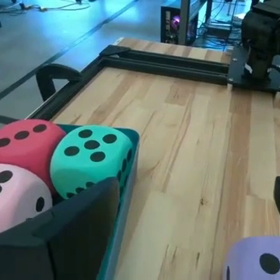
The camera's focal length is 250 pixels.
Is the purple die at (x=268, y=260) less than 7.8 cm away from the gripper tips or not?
nope
